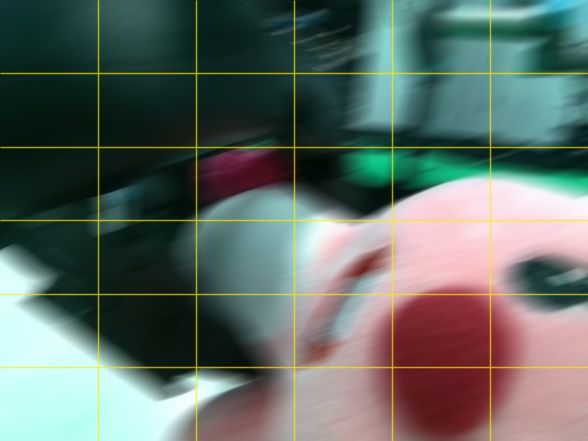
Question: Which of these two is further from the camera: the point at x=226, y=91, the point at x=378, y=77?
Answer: point at x=378, y=77

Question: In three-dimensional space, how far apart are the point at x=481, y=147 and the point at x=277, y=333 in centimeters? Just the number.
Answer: 106.3

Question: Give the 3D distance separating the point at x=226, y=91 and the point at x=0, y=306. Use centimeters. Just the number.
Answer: 37.0

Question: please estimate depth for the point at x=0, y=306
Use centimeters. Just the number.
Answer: 32.3

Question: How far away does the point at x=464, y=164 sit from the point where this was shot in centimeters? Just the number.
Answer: 83.8

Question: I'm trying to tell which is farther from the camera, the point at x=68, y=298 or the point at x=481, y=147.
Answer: point at x=481, y=147

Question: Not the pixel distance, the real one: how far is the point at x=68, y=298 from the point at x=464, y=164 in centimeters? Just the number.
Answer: 88.8

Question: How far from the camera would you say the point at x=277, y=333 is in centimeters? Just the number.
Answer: 9.4

